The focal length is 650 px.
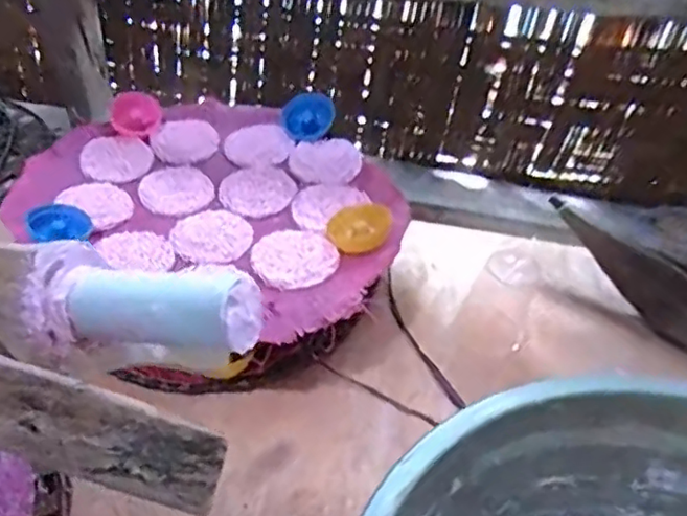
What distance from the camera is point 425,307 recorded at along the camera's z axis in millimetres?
696

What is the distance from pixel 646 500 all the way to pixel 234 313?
1.235 feet

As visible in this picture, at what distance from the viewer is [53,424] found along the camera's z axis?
183mm

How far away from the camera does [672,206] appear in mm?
877

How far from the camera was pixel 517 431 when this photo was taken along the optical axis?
1.412 feet

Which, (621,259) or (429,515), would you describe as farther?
(621,259)

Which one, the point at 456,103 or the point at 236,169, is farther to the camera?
the point at 456,103

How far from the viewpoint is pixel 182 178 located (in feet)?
2.239

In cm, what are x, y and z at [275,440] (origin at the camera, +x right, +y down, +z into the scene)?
(-6.1, 15.8, 56.1)

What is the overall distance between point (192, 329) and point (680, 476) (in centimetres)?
36.8

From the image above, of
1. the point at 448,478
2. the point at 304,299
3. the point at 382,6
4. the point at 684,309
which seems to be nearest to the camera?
the point at 448,478

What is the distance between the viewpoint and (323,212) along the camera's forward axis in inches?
25.69

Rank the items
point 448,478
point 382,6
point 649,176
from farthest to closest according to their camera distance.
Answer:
point 649,176, point 382,6, point 448,478

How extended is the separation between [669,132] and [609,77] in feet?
0.347

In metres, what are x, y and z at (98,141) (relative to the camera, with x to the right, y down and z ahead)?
(-0.276, -0.132, 0.701)

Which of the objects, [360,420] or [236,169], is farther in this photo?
[236,169]

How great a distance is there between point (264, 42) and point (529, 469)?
617 mm

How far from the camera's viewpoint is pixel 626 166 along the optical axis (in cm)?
86.5

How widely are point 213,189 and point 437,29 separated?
0.327m

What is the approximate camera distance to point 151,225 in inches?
24.95

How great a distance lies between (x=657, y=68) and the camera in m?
0.777

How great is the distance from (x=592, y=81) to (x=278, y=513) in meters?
0.586

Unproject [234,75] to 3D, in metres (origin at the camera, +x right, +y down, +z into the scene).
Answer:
(-0.150, -0.248, 0.877)
